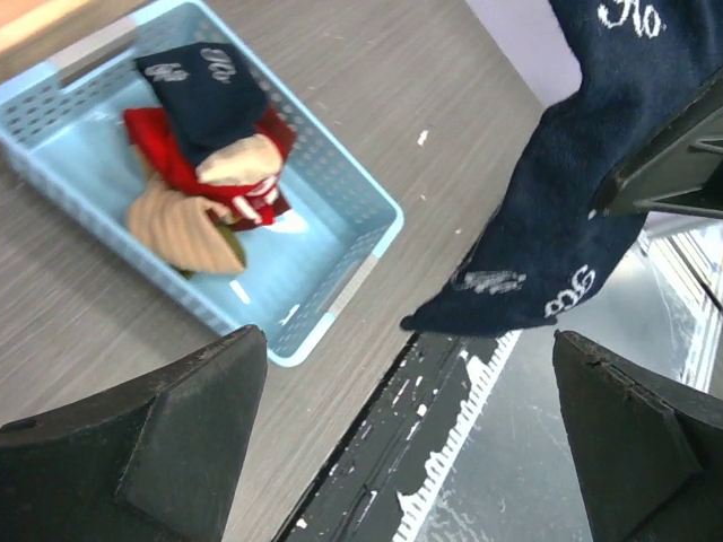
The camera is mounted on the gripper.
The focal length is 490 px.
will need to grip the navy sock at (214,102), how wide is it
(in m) 0.080 m
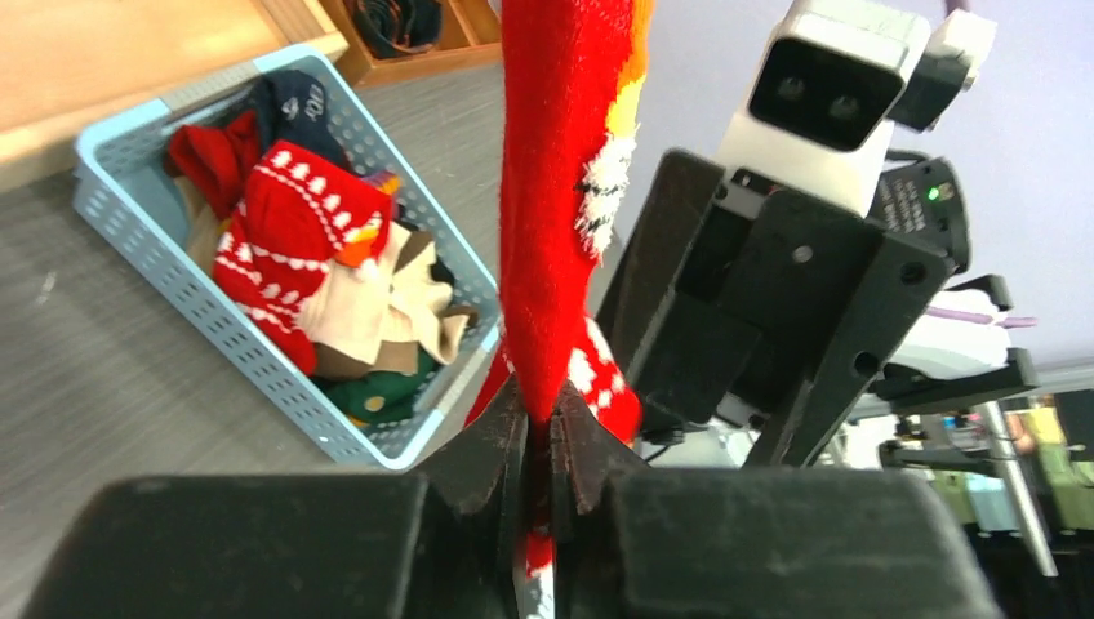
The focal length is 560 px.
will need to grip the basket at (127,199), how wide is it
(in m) 0.297 m
